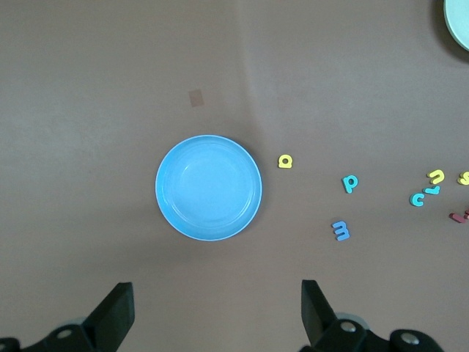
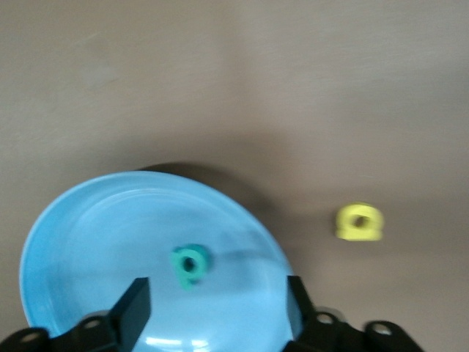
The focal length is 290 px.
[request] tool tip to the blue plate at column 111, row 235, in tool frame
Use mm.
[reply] left 81 millimeters; up 18 millimeters; forward 43 millimeters
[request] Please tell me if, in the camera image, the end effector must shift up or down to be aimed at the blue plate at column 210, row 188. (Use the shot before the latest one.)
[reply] up
